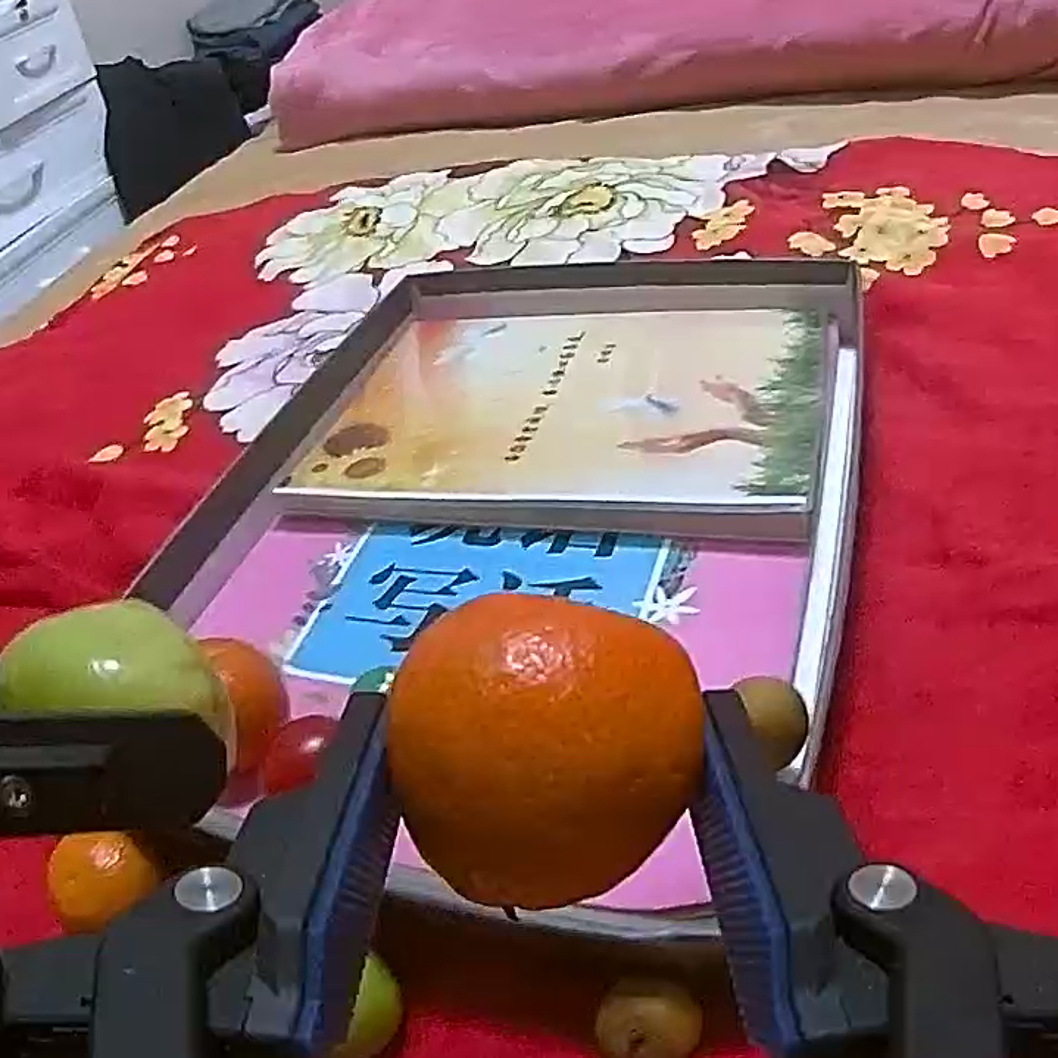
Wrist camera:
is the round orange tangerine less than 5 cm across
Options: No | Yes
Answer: Yes
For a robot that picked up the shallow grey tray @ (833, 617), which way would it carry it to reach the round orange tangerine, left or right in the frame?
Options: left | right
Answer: left
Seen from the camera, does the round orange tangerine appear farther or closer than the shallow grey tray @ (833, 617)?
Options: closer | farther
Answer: closer
